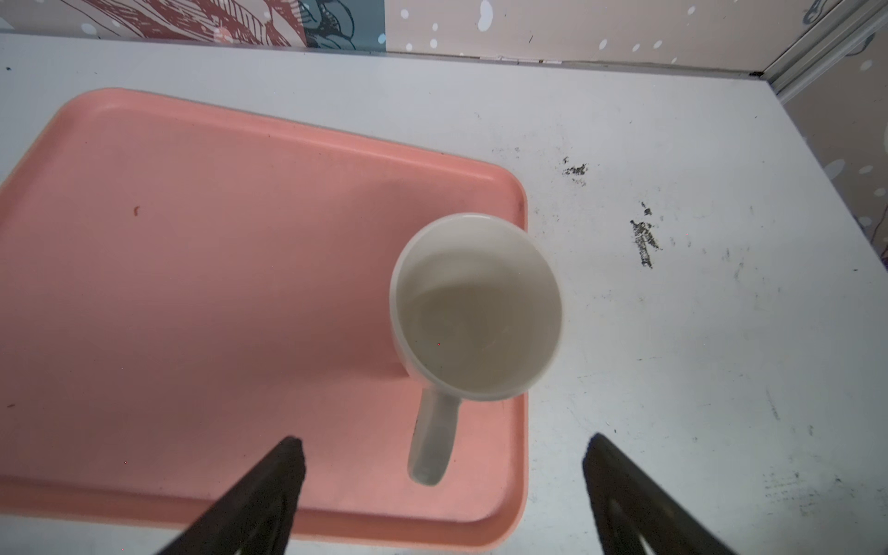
the salmon-pink tray @ <205, 234> left/right from fingers: Left: 18 centimetres
tool tip to the salmon-pink tray @ <205, 234> along axis: 16 centimetres
